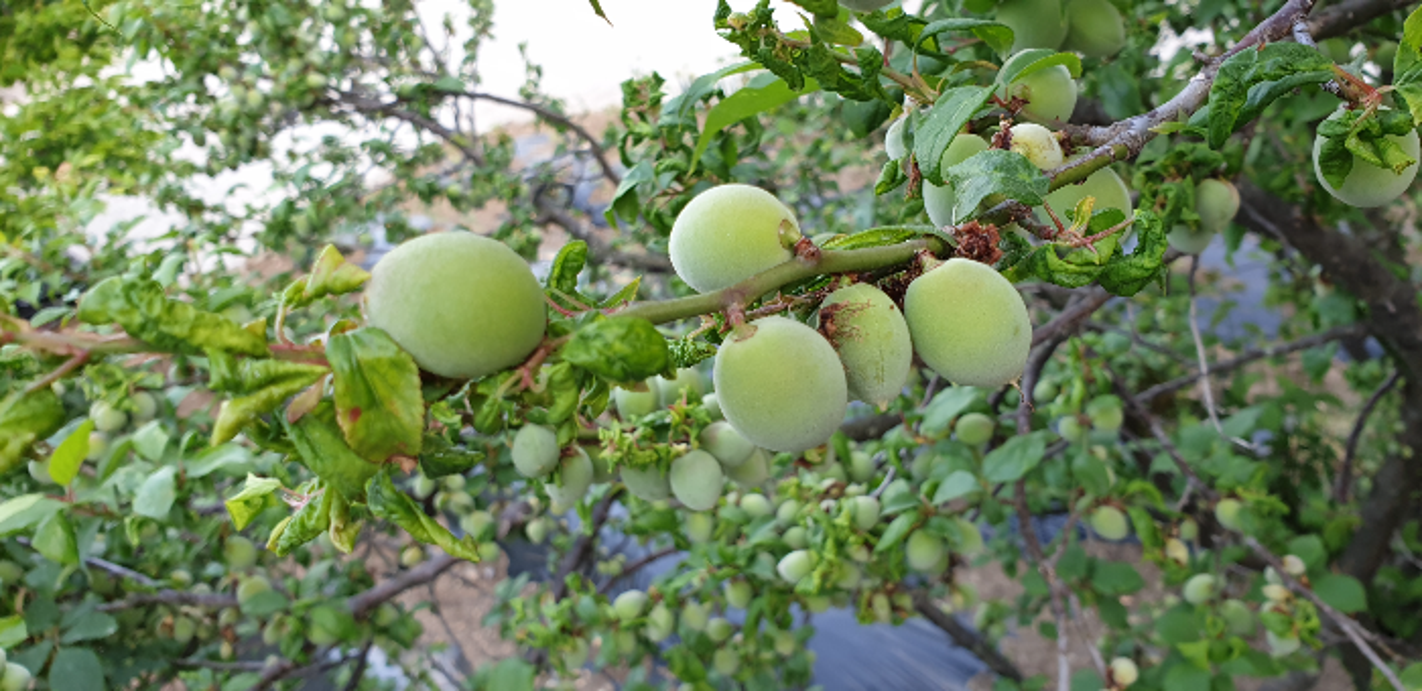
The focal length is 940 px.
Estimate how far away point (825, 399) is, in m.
0.23
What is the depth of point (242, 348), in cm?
18.6
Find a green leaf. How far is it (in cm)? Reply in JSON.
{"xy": [165, 318], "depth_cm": 18.0}
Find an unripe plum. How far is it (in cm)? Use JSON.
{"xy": [458, 303], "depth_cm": 18.9}
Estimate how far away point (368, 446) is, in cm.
18.6
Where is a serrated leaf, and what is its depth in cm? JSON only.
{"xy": [376, 395], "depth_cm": 18.5}
